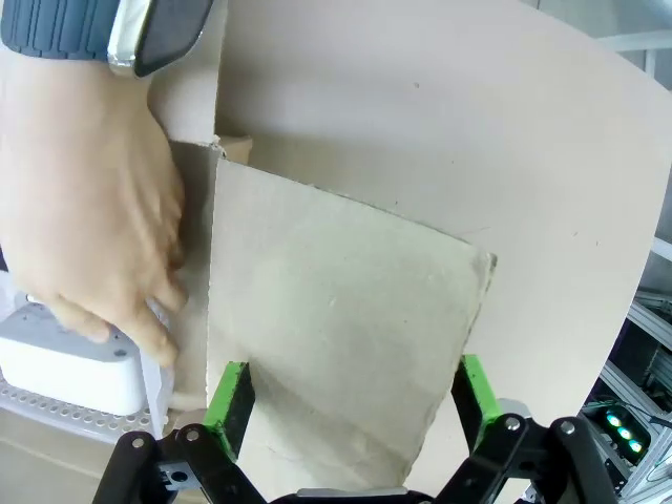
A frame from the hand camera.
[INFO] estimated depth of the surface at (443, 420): 35.4 centimeters
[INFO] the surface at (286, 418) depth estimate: 13.1 centimeters
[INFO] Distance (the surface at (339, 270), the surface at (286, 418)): 6.0 centimeters
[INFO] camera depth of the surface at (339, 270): 11.7 centimeters
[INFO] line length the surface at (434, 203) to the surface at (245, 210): 17.2 centimeters
